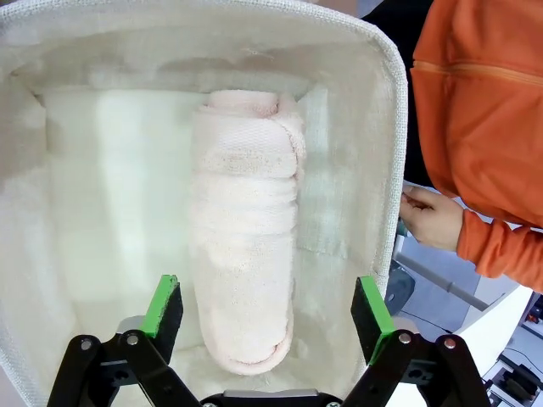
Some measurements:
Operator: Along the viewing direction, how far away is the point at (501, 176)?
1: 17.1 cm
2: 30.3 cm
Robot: 2
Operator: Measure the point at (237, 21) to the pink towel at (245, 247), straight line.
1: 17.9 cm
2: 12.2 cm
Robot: 2
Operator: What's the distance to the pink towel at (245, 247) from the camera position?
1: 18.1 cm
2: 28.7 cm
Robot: 1
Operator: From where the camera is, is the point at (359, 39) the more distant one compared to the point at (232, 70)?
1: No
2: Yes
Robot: 1
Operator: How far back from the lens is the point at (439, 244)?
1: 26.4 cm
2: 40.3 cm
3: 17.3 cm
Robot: 2
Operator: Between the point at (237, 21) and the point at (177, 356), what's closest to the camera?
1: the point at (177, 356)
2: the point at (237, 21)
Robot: 2
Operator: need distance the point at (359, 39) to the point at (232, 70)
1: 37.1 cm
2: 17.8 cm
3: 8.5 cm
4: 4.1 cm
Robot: 3
